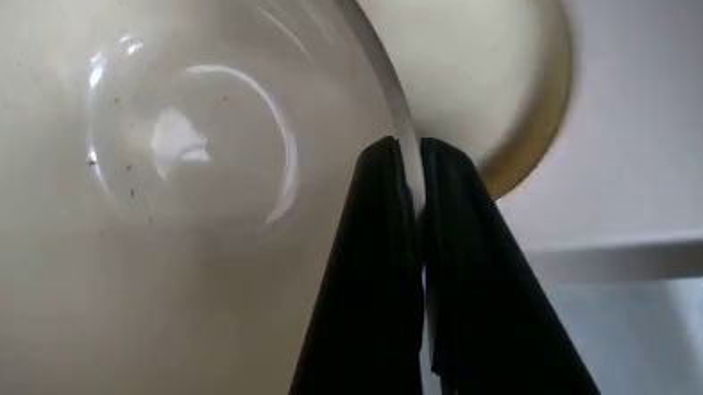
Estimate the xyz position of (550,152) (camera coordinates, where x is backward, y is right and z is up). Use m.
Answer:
(-0.249, 0.086, 0.019)

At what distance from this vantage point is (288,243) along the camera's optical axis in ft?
0.618

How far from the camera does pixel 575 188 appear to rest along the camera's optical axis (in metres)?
0.242

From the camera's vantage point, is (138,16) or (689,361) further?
(689,361)

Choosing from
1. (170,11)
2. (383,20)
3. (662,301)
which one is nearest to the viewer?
(170,11)

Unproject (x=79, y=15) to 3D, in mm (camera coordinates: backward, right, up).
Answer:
(-175, -81, 55)

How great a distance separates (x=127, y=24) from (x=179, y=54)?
0.057 feet

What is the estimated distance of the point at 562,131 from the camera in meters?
0.249

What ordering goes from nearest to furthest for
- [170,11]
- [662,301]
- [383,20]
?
[170,11] < [383,20] < [662,301]

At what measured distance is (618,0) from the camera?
0.253m

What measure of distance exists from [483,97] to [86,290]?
0.179m

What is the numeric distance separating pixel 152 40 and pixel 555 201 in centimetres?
16.7

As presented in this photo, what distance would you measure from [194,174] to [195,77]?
3.2cm

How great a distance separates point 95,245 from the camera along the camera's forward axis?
198mm

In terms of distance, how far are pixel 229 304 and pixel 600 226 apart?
14.8cm

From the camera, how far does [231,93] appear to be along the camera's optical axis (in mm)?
186

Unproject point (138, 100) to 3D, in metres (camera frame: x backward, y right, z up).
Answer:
(-0.192, -0.069, 0.032)

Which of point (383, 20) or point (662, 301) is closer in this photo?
point (383, 20)

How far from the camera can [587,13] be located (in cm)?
25.7

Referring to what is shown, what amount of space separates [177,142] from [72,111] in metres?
0.034

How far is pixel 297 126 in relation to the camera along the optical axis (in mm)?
178

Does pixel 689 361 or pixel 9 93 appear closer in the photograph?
pixel 9 93

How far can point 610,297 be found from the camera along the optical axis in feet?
1.679
